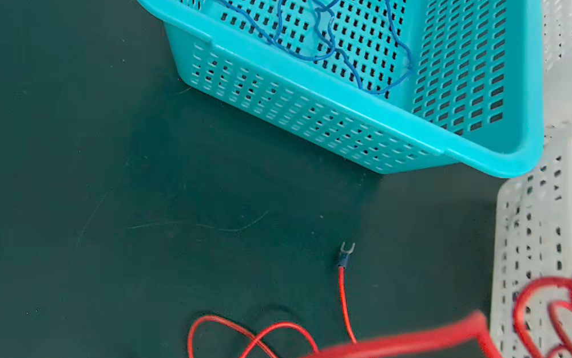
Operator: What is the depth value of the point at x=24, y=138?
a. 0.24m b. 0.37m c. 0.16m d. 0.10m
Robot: a. 0.24m
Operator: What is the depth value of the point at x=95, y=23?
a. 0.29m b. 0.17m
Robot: a. 0.29m
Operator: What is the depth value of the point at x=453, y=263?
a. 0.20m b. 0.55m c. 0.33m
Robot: c. 0.33m
